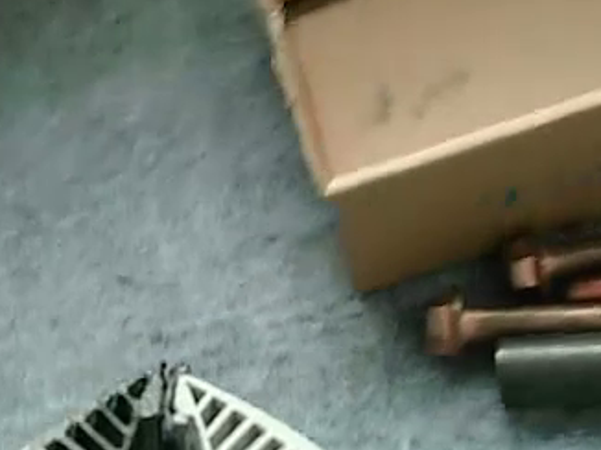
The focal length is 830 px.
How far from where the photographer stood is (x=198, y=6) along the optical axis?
0.352 m

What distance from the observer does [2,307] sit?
289 millimetres

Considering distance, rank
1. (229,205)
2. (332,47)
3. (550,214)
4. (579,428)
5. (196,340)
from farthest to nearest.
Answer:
(332,47) > (229,205) > (196,340) > (550,214) > (579,428)

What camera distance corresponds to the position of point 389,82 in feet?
0.966

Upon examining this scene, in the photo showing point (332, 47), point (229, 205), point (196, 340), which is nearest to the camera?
point (196, 340)

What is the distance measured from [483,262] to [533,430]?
0.170 feet

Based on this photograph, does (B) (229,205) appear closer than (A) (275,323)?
No

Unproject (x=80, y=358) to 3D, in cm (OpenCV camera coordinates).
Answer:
(-7.3, 4.4, 26.8)

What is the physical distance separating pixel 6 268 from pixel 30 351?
4.0 cm

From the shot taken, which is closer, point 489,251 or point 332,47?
point 489,251

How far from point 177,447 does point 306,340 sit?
0.133 m

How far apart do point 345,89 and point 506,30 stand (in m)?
0.056

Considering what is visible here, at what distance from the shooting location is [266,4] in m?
0.259

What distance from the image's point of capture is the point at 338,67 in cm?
30.5

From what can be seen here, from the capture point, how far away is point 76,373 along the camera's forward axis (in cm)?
26.5

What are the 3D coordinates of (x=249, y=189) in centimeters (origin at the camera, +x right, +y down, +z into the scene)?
(-1.8, -1.3, 28.9)

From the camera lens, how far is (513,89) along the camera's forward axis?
0.279 metres

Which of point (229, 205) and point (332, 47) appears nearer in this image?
point (229, 205)

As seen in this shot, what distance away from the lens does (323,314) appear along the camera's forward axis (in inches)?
9.99

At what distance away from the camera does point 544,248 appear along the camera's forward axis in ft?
0.764

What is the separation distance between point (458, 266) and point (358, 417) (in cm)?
5.4

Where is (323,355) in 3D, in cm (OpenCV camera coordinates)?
(0.7, 3.8, 24.6)

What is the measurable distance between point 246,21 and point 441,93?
94mm
